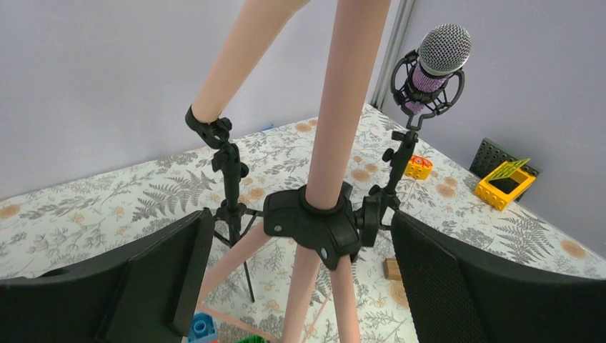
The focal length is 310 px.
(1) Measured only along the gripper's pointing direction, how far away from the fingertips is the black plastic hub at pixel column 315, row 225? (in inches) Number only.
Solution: 0.3
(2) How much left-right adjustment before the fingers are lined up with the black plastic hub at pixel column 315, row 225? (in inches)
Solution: right by 0.3
